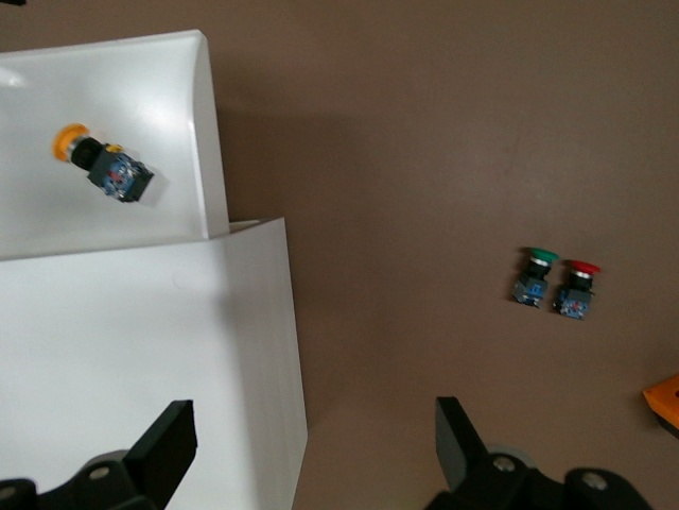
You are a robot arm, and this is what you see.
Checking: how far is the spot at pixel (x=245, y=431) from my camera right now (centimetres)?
36.4 centimeters from the camera.
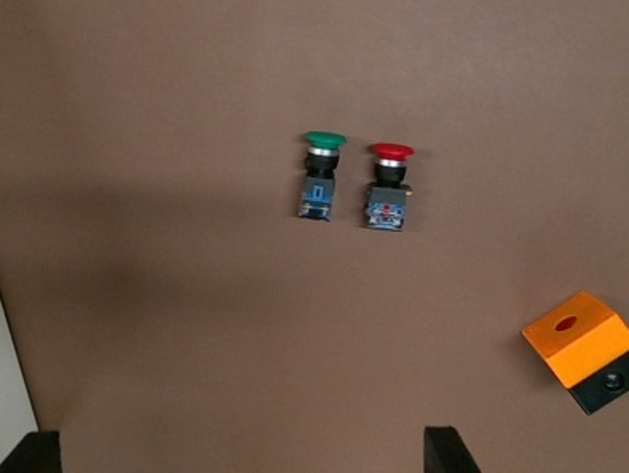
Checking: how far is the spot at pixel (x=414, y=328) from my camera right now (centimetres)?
62.5 centimeters from the camera.
